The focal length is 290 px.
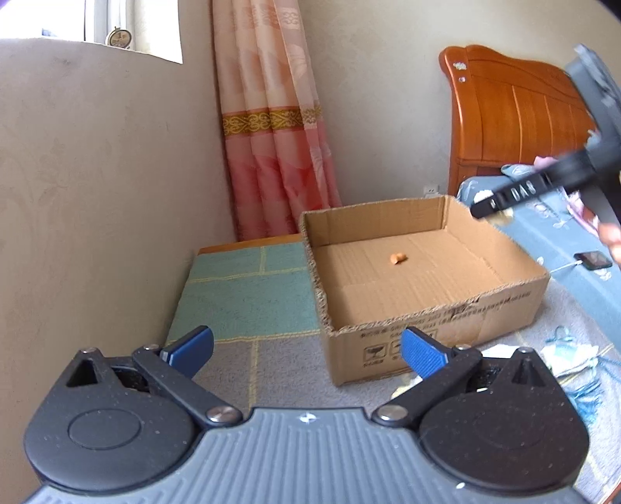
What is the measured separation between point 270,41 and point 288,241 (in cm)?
59.9

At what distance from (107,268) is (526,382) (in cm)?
31.9

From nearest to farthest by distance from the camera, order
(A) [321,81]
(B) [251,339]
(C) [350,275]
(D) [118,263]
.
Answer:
(D) [118,263]
(B) [251,339]
(C) [350,275]
(A) [321,81]

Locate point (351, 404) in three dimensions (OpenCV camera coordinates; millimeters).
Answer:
(40, 129, 234)

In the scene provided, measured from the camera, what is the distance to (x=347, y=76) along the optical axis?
1.02m

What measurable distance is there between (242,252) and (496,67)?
1.39 meters

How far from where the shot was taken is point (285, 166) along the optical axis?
0.81 metres

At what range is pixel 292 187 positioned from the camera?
0.84m

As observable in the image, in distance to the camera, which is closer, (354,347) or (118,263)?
(354,347)

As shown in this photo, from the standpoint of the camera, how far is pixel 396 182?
127.8 centimetres

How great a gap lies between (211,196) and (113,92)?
41.4 centimetres

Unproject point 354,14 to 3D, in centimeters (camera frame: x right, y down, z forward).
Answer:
(19.7, -103.3, 86.8)

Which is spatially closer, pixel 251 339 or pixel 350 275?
pixel 251 339

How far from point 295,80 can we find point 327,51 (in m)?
0.44

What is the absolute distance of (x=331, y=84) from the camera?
1.03 metres

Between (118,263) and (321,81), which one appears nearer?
(118,263)

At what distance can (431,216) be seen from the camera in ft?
1.47

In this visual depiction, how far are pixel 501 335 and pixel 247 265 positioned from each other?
1.202 ft

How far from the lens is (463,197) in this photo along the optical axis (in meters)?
1.09

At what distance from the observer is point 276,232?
0.88 meters

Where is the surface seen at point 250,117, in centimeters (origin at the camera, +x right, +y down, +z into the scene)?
(-15.6, -39.8, 72.5)

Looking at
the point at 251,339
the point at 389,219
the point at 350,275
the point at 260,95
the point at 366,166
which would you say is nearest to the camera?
the point at 251,339

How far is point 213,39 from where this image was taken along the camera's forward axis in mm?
643
